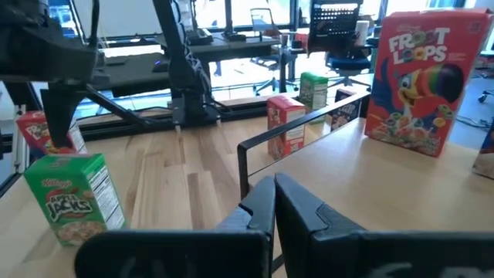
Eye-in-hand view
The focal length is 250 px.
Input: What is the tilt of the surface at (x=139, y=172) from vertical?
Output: About 90°
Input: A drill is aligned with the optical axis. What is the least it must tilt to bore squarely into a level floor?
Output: About 61°
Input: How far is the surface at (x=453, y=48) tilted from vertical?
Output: About 1°
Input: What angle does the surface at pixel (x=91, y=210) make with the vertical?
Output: About 1°
